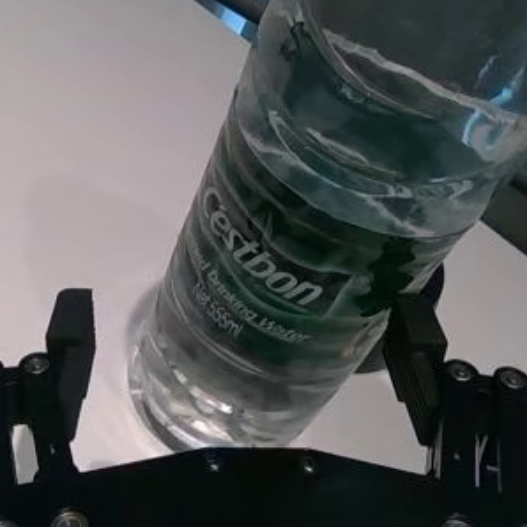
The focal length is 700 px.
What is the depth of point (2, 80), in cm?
32.6
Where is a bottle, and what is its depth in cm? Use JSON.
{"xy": [444, 4], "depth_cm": 11.1}
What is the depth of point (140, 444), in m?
0.222
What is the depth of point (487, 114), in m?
0.118
